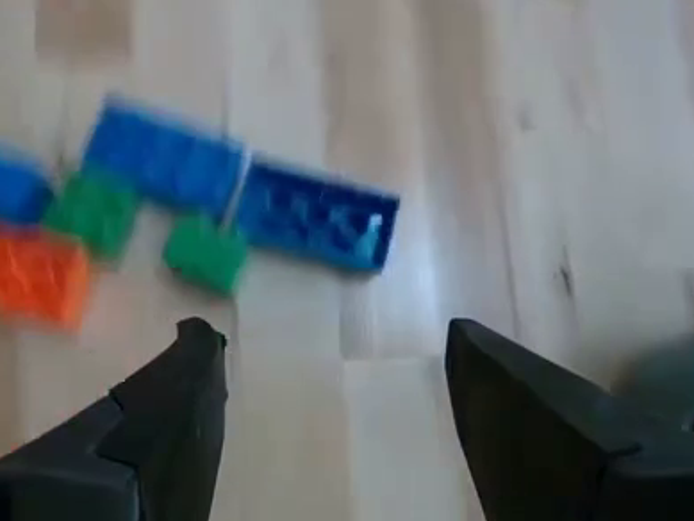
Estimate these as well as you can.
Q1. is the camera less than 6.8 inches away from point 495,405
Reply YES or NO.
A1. YES

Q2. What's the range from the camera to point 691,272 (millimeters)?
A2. 276 millimeters

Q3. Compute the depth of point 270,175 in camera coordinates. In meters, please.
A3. 0.239 meters

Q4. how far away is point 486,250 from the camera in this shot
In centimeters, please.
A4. 26.7 centimeters

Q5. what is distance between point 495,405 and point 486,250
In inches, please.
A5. 7.3 inches

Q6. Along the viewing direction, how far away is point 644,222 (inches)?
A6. 10.9 inches

